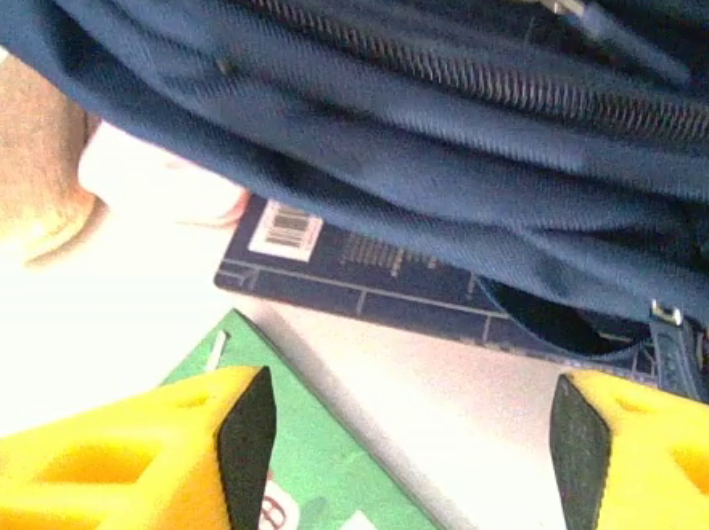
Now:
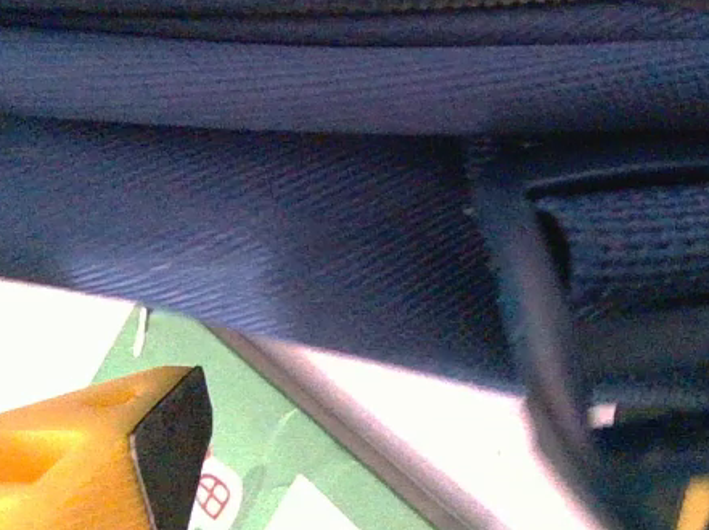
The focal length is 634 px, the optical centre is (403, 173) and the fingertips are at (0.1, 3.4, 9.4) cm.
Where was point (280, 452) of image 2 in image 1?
[342, 487]
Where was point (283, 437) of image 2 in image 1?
[346, 475]
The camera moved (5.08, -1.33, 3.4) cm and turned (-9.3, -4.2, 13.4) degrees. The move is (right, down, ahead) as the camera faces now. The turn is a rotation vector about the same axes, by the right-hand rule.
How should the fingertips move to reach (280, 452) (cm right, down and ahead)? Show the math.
In image 1: (342, 487)
Lens distortion: small
With the camera's turn undone = (342, 487) rotated by (9.3, 4.2, -13.4) degrees = (449, 368)
Shift in x = 449 - 280 = 169 px
Pixels from centre = 449 - 403 = 46 px
Depth = (focal length * move right - pixels from centre * move ahead) / shift = (634 * 5.08 - 46 * 3.4) / 169 = (3220.72 - 156.4) / 169 = 3064.32 / 169 = 18.1 cm
Right of the camera = (x - centre x) * depth / focal length = (280 - 403) * 18.1 / 634 = -3.5 cm
Down from the camera = (y - centre y) * depth / focal length = (452 - 173) * 18.1 / 634 = 8.0 cm
Offset = (right, down, depth) - fingertips = (-3.5, 8.0, 18.1) - (0.1, 3.4, 9.4) = (-3.6, 4.6, 8.7) cm
Between the fingers? no
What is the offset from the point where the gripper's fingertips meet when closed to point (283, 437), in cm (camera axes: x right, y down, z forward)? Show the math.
In image 1: (346, 475)
Lens distortion: small
With the camera's turn undone = (346, 475) rotated by (9.3, 4.2, -13.4) degrees = (450, 357)
Shift in x = 450 - 283 = 167 px
Pixels from centre = 450 - 403 = 47 px
Depth = (focal length * move right - pixels from centre * move ahead) / shift = (634 * 5.08 - 47 * 3.4) / 167 = (3220.72 - 159.8) / 167 = 3060.92 / 167 = 18.3 cm
Right of the camera = (x - centre x) * depth / focal length = (283 - 403) * 18.3 / 634 = -3.5 cm
Down from the camera = (y - centre y) * depth / focal length = (437 - 173) * 18.3 / 634 = 7.6 cm
Offset = (right, down, depth) - fingertips = (-3.5, 7.6, 18.3) - (0.1, 3.4, 9.4) = (-3.6, 4.2, 8.9) cm
Between the fingers? no
